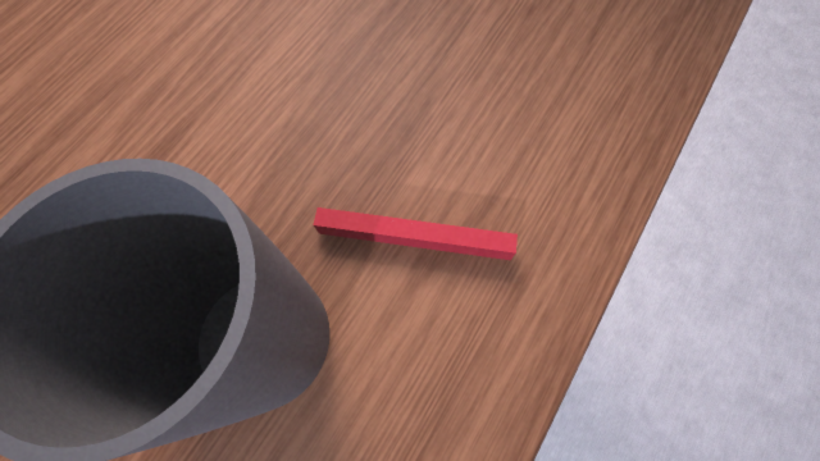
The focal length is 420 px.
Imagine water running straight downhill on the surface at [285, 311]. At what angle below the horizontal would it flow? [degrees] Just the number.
89
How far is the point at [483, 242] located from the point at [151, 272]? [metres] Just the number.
0.18
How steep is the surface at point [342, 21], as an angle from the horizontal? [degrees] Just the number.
0
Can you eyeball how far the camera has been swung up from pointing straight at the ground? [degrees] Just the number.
20
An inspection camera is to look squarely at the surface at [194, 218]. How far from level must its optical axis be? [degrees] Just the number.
2
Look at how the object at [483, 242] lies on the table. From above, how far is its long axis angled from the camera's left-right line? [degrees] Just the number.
9
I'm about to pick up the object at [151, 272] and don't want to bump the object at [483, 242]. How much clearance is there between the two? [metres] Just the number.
0.03
